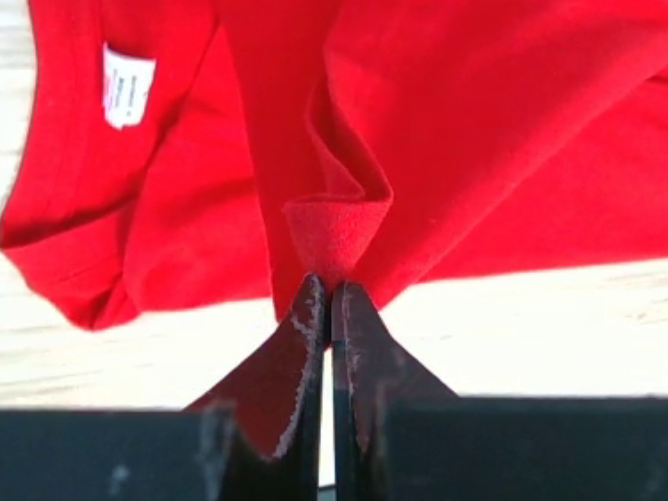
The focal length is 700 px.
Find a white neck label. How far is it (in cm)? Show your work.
Pixel: (127, 77)
Edges: (130, 57), (130, 125)
Span in the image = 125 - 57 = 68 px
Physical span ≈ 2.6 cm
Depth = focal length · physical span / span in the image = 700 · 2.6 / 68 = 26.8 cm
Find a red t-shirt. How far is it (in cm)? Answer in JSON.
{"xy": [472, 24], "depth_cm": 29.4}
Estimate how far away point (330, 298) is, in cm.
13.1
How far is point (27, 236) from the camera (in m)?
0.28
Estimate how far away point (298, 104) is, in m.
0.26
